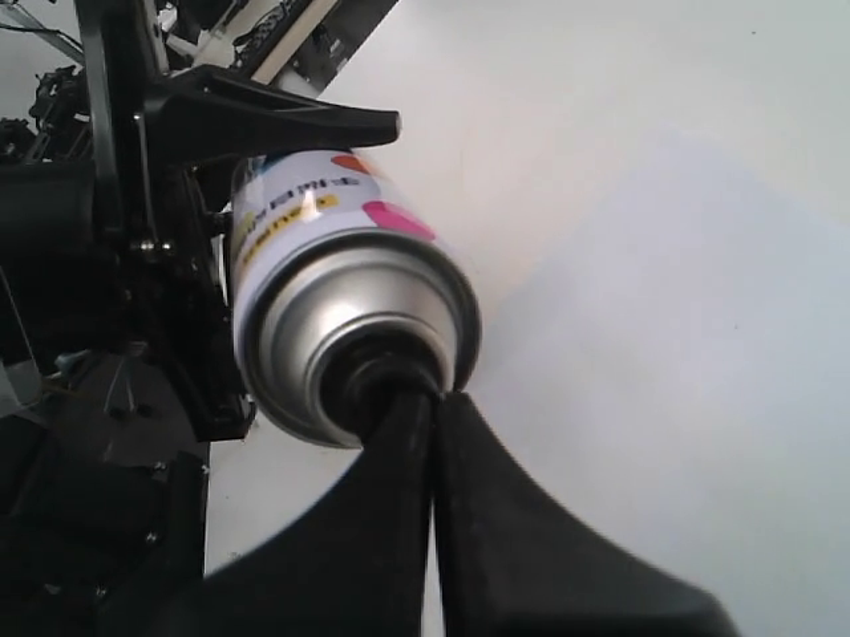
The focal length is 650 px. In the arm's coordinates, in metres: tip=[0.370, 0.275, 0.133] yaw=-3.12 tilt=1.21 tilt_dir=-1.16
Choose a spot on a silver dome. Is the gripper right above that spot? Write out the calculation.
Silver dome: at (372, 365)
Where the gripper would land: (771, 626)
Offset right in the image ~ -0.005 m
Offset up in the image ~ 0.020 m
Image right, in the arm's axes = (cos(yaw), sin(yaw)) = (cos(-3.12), sin(-3.12)) = (-1.000, -0.022)
Image up, in the arm's axes = (-sin(yaw), cos(yaw)) = (0.022, -1.000)
Move = offset right * image right + offset up * image up = -0.005 * (-1.000, -0.022) + 0.020 * (0.022, -1.000) = (0.005, -0.020) m
Goal = tip + move = (0.370, 0.275) + (0.005, -0.020) = (0.375, 0.255) m
Length of the move = sqrt(0.005**2 + (-0.020)**2) = 0.021 m
Lined up (within 0.02 m)? 0.021 >= 0.02, so no
